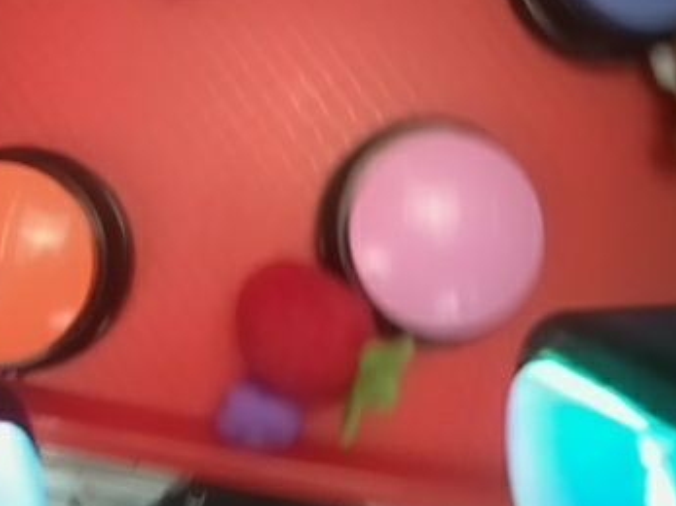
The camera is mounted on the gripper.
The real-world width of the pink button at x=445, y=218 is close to 71 mm.
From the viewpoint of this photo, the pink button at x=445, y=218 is 227 mm away.
